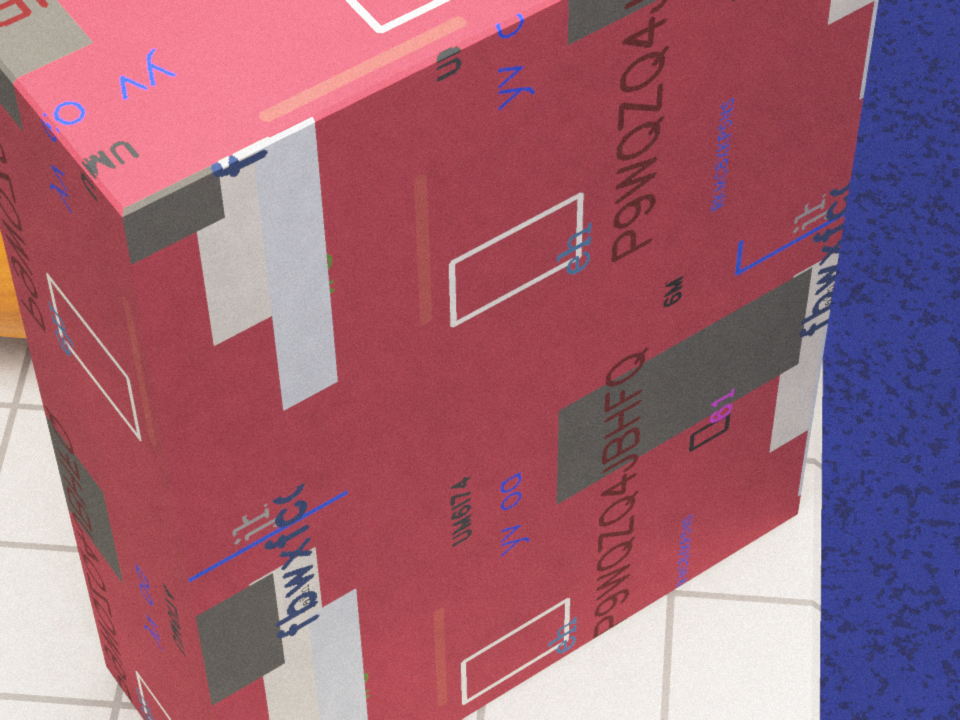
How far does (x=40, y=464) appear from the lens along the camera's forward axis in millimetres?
589

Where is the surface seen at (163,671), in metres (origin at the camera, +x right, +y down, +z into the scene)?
(-0.064, 0.063, 0.500)

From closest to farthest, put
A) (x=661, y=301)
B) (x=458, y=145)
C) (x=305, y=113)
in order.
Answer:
(x=305, y=113)
(x=458, y=145)
(x=661, y=301)

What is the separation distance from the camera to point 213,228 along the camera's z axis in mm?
380

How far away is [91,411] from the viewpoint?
44.4cm

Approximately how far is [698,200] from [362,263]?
79 millimetres

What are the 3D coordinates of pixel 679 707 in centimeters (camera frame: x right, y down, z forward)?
(4.4, 7.7, 54.6)

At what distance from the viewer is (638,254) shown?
1.506 feet

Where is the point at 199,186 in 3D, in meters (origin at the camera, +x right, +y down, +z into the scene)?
(-0.042, -0.026, 0.372)

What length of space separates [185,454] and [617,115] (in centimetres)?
9.4

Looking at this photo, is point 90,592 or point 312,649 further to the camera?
point 90,592

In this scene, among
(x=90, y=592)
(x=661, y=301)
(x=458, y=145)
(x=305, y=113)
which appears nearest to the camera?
(x=305, y=113)

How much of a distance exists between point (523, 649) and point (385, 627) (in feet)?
0.172

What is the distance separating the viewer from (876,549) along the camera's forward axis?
169.6 centimetres

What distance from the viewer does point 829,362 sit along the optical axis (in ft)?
5.906

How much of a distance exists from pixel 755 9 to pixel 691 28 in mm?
15

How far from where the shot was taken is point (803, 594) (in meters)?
0.564

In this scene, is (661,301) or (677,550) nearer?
(661,301)

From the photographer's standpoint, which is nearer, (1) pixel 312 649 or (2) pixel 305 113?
(2) pixel 305 113

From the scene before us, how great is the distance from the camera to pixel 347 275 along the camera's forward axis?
0.409 m

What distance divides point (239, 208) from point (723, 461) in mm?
185

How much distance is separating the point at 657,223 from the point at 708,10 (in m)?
0.050

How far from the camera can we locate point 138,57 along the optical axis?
386 mm
